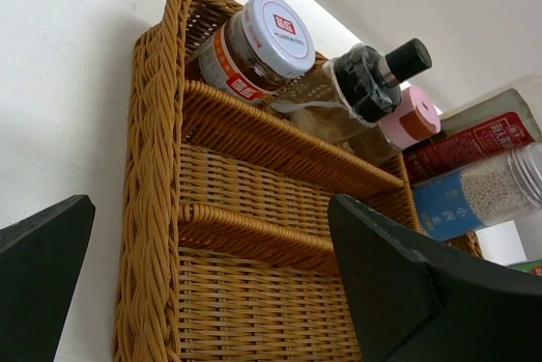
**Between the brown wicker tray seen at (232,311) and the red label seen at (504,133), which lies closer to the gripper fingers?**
the brown wicker tray

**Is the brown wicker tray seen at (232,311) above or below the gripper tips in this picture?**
below

